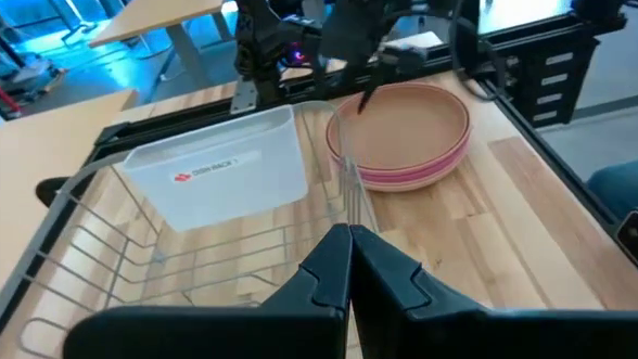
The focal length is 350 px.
[request] How far does the camera sit from pixel column 220, row 69 in cm? Return JSON.
[reply] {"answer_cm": 269.9}
[request] Report the depth value at pixel column 229, row 343. Give it in cm. Return JSON.
[reply] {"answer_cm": 3.5}
[request] please estimate depth for pixel column 551, row 243
Give it in cm. Return JSON.
[reply] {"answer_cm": 36.4}
[request] Which is closer to where the photo was taken from, pixel column 591, row 54 or pixel column 424, row 245? Return JSON.
[reply] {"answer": "pixel column 424, row 245"}
[request] Please give distance of pixel column 424, row 245 from pixel column 591, row 54. Give it in cm. Return JSON.
[reply] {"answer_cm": 52.8}
